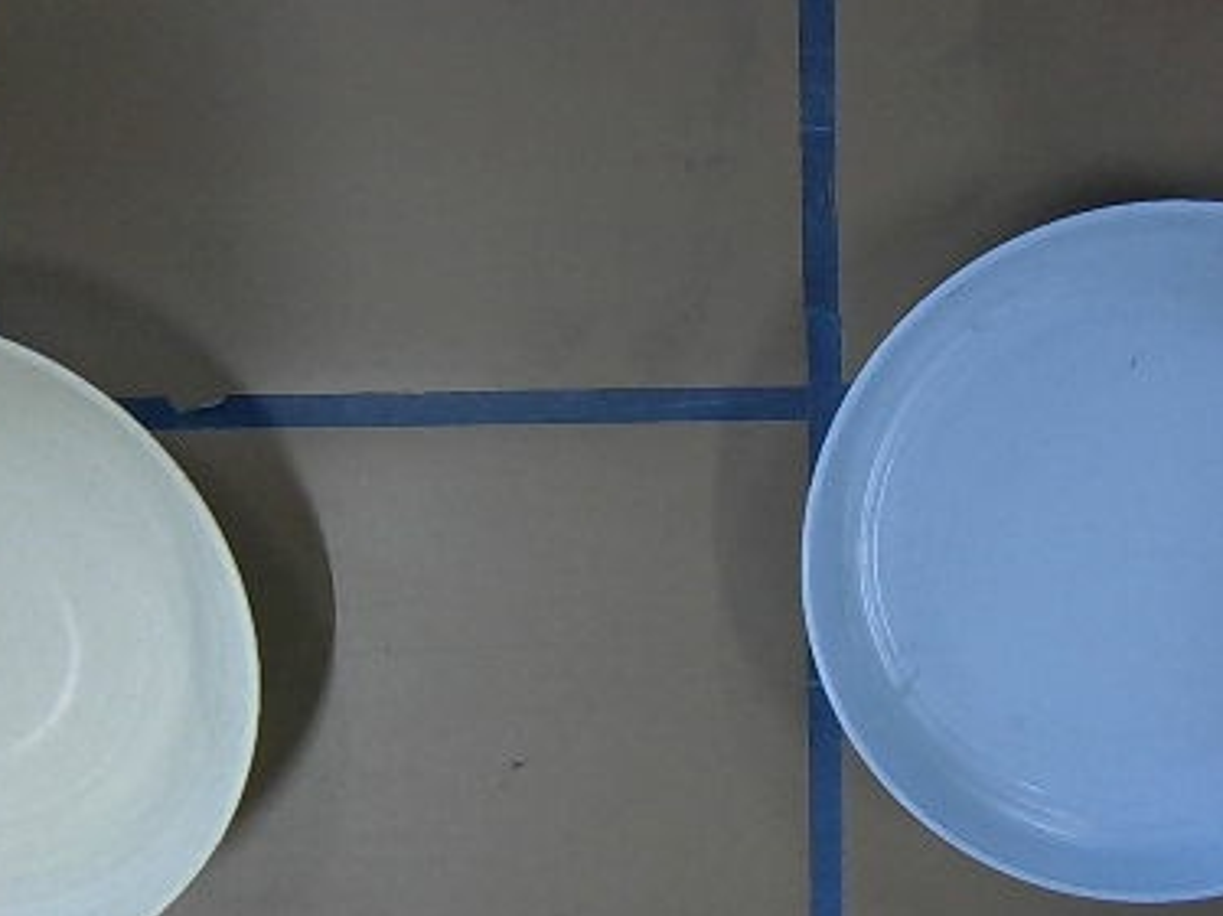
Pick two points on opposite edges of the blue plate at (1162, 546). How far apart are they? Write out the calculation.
Actual span ≈ 20.4 cm
Edges: (1167, 200), (1167, 901)
Apparent span = 901 - 200 = 701 px
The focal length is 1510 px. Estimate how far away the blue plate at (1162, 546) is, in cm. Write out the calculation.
Depth = focal length * actual span / apparent span = 1510 * 20.4 / 701 = 43.9 cm
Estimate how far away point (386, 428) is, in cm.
44.5
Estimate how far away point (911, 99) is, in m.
0.427
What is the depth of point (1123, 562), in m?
0.447
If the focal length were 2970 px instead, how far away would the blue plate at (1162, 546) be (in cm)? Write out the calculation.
Depth = focal length * actual span / apparent span = 2970 * 20.4 / 701 = 86.4 cm
